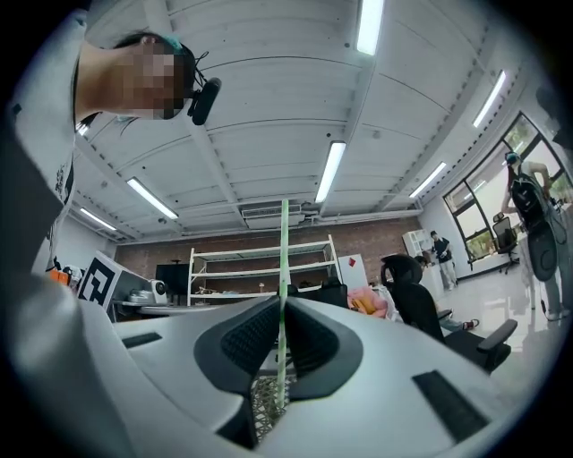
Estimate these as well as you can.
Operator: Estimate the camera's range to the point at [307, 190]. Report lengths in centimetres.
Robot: around 238.5 centimetres
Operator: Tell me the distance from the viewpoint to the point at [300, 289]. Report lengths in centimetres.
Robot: around 200.8 centimetres
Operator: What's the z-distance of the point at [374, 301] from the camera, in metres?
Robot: around 1.570 metres
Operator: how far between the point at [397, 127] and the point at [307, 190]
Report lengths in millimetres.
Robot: around 1744 millimetres
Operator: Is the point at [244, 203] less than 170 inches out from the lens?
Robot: yes
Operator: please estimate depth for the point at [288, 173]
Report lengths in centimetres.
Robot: around 197.7 centimetres
